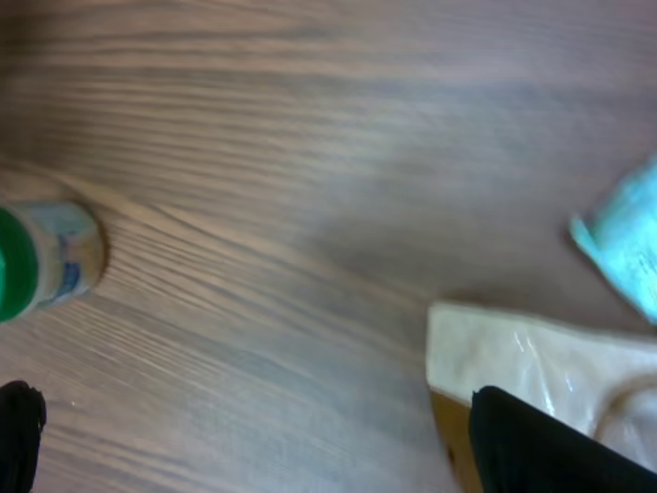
Is the green-lidded jar @ <2, 258> rightward of where the gripper currently is? -> No.
I need the distance from the fingertips to the teal packet @ <641, 238>. Reply in plain English. -> The teal packet @ <641, 238> sits 19 centimeters from the gripper's fingertips.
How far away from the viewer does the green-lidded jar @ <2, 258> sit? Reply in plain English. -> Along the camera's viewing axis, the green-lidded jar @ <2, 258> is 22 centimeters out.
